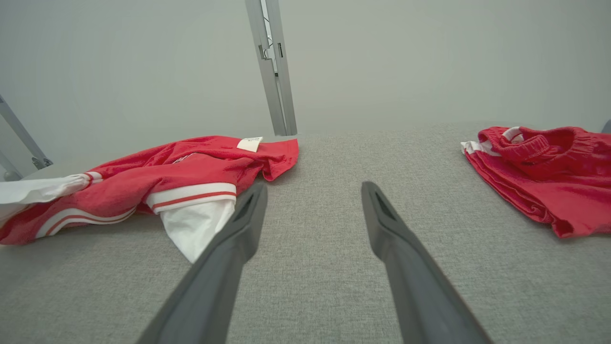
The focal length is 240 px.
### What distance is the garment at 191,177 from the camera at, in centimeters? Round it.
approximately 22 cm

### Which of these two is further from the camera: pixel 412,35, pixel 270,291?
pixel 412,35

### what depth is pixel 542,167 at
(Unit: centimeters) Round it.
approximately 24 cm

